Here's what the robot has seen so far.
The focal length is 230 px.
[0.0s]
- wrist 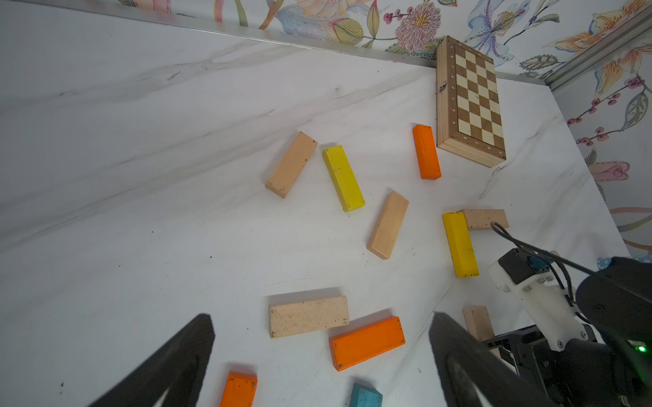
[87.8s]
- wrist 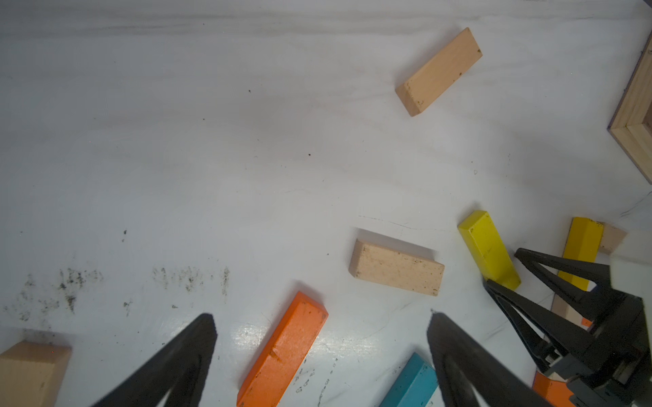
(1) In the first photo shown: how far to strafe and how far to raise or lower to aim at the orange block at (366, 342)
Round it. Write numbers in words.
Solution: Five centimetres right, seventeen centimetres down
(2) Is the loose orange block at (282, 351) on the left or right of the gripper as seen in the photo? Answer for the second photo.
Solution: Left
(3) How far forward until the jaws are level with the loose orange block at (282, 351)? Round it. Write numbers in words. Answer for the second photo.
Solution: Five centimetres
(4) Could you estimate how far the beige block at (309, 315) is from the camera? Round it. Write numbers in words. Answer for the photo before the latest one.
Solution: Twenty-five centimetres
